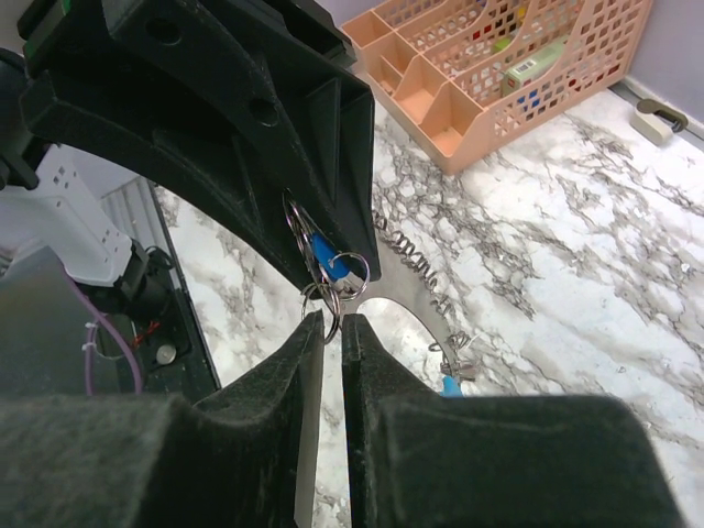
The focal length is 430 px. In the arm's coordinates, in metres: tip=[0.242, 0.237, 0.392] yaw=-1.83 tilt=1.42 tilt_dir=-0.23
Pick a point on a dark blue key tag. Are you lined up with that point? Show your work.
Dark blue key tag: pixel (323, 252)
Spot straight below the gripper: (422, 457)
Error right in the image ≈ -0.004 m
Error up in the image ≈ 0.027 m
Image right, in the arm's axes = (cos(yaw), sin(yaw)) = (cos(-1.83), sin(-1.83)) = (-0.256, -0.967)
Image up, in the arm's axes = (-sin(yaw), cos(yaw)) = (0.967, -0.256)
Move = error right × image right + error up × image up = -0.004 × (-0.256, -0.967) + 0.027 × (0.967, -0.256) = (0.027, -0.003) m
Target = tip + move = (0.242, 0.237) + (0.027, -0.003) = (0.269, 0.234) m
Distance to move = √(0.027² + (-0.003)²) = 0.027 m
Lined up (within 0.02 m)? 0.027 ≥ 0.02, so no
